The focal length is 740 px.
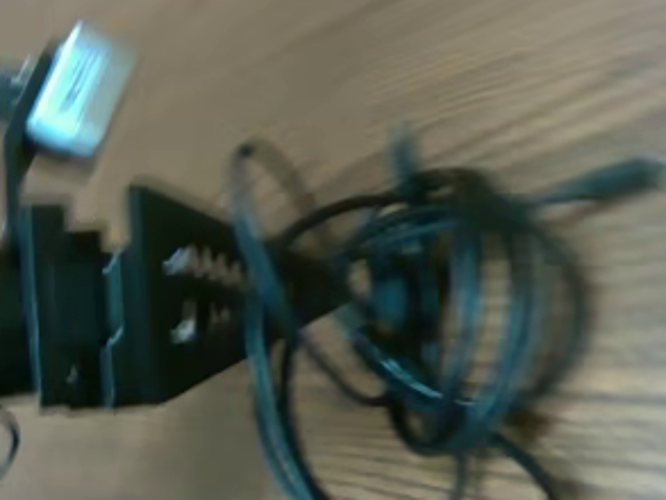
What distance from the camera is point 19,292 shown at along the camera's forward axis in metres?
0.23

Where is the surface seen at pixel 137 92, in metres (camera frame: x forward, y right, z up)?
(0.615, -0.158, 0.127)

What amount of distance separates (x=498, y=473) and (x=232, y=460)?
0.16 metres

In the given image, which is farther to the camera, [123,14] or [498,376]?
[123,14]

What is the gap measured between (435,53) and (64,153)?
0.612ft

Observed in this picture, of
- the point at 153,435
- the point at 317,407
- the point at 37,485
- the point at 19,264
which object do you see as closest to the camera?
the point at 19,264

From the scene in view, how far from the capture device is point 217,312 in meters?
0.23

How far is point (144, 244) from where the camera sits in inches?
8.45

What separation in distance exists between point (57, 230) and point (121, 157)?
0.38 m

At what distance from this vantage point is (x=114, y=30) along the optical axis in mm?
704

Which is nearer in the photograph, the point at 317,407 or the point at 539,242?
the point at 539,242

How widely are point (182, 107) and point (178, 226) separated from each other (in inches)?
13.29

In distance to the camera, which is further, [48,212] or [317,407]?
[317,407]

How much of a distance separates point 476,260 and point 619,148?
0.07m

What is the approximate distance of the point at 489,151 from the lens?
316 mm

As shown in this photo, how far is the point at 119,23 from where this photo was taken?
0.70m

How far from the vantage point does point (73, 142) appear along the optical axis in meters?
0.26

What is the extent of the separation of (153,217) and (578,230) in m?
0.15

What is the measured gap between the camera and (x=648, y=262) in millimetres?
247

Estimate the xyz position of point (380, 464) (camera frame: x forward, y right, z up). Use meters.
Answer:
(0.300, 0.020, -0.089)

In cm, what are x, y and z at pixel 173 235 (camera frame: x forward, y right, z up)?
(22.2, -4.7, 0.4)

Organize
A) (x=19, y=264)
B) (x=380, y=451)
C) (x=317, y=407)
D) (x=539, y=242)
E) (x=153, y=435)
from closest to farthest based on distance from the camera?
1. (x=19, y=264)
2. (x=539, y=242)
3. (x=380, y=451)
4. (x=317, y=407)
5. (x=153, y=435)

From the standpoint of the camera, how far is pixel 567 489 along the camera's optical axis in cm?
23.9
